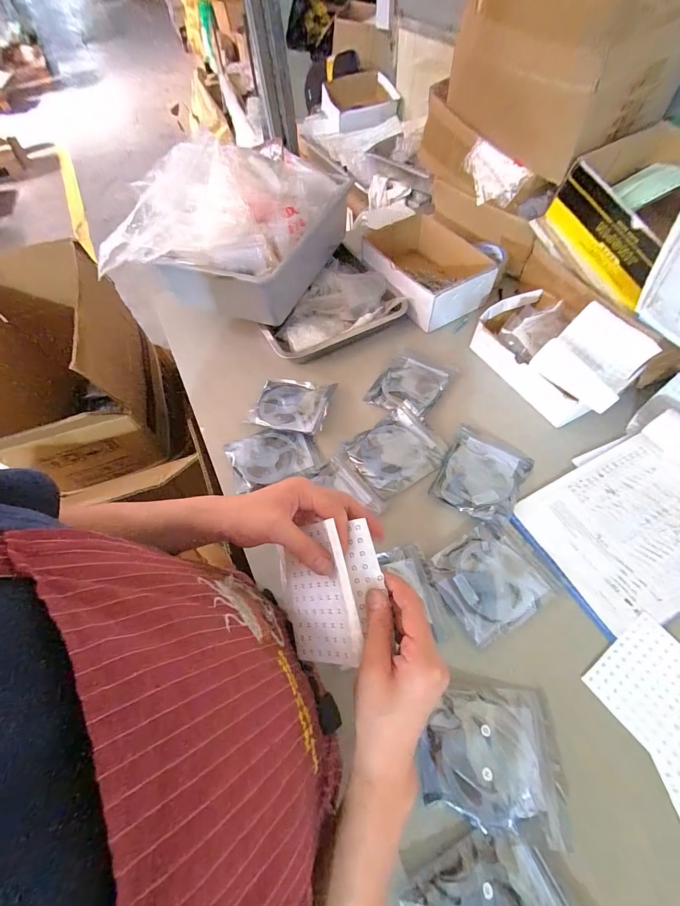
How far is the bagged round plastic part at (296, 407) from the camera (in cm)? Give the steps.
Opposite edges: (253, 405), (326, 416)
Physical span ≈ 13.4 cm
Span in the image = sqrt((326 - 253)^2 + (416 - 405)^2) = 74 px
Focal length ≈ 350 px
Depth = focal length * physical span / span in the image = 350 * 13.4 / 74 = 63.4 cm
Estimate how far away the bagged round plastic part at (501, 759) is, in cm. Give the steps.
Opposite edges: (492, 688), (492, 832)
Physical span ≈ 15.6 cm
Span in the image = 832 - 688 = 144 px
Depth = focal length * physical span / span in the image = 350 * 15.6 / 144 = 37.9 cm
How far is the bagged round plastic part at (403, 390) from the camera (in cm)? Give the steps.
Opposite edges: (378, 376), (437, 400)
Physical span ≈ 11.9 cm
Span in the image = sqrt((437 - 378)^2 + (400 - 376)^2) = 64 px
Depth = focal length * physical span / span in the image = 350 * 11.9 / 64 = 65.1 cm
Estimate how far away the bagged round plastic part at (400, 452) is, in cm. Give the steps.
Opposite edges: (360, 477), (430, 430)
Physical span ≈ 14.0 cm
Span in the image = sqrt((430 - 360)^2 + (477 - 430)^2) = 84 px
Depth = focal length * physical span / span in the image = 350 * 14.0 / 84 = 58.3 cm
